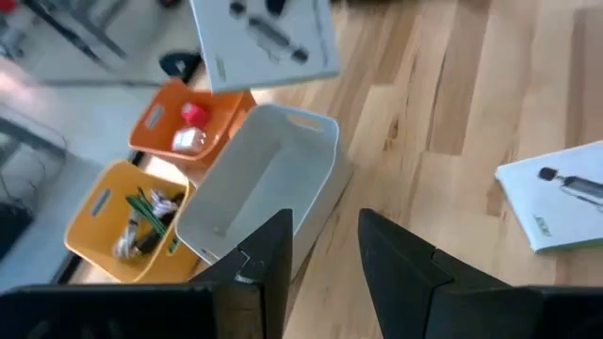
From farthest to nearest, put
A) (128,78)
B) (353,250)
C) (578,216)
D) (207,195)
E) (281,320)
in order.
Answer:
(128,78)
(207,195)
(353,250)
(578,216)
(281,320)

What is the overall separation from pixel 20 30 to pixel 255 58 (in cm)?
452.2

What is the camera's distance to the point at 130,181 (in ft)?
1.555

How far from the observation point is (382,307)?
0.082 meters

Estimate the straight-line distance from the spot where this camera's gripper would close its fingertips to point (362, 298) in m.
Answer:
0.237

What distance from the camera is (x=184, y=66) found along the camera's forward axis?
618 mm

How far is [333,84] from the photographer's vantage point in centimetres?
48.3

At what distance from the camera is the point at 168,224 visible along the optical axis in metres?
0.431

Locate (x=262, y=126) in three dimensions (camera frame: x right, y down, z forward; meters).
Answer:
(-0.056, -0.062, 0.412)

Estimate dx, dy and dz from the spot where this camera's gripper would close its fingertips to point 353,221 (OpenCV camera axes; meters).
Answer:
(0.048, 0.039, 0.247)

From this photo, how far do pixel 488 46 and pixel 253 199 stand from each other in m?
0.376

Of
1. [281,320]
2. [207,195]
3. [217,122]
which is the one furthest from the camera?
[217,122]

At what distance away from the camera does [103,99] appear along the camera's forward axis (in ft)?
9.060

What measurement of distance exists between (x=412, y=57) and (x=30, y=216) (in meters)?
2.907

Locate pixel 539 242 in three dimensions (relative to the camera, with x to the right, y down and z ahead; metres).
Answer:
(0.205, 0.061, 0.263)

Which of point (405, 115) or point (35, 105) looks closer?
point (405, 115)

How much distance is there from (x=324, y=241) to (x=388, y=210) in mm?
82

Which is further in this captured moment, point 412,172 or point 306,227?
point 412,172

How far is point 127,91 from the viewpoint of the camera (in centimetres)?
267.1

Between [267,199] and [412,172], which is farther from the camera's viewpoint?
[267,199]

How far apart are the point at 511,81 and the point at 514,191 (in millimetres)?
153

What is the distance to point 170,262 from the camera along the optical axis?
361 millimetres

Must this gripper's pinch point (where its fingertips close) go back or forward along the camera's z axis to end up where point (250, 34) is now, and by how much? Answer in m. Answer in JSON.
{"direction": "forward", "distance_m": 0.157}

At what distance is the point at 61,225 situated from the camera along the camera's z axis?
2.063 meters

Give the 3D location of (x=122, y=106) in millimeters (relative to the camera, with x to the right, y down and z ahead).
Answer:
(-1530, -554, 2563)

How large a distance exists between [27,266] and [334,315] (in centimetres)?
256.3

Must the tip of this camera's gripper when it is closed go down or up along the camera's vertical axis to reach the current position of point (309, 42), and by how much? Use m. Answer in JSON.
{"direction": "up", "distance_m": 0.135}
